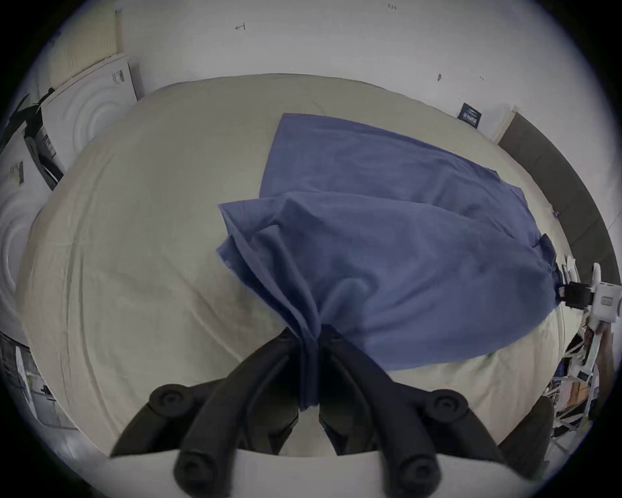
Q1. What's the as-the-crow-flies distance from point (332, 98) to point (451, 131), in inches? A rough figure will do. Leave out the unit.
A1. 17

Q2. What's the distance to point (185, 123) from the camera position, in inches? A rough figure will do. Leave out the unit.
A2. 10

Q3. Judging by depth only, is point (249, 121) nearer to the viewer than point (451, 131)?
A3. yes

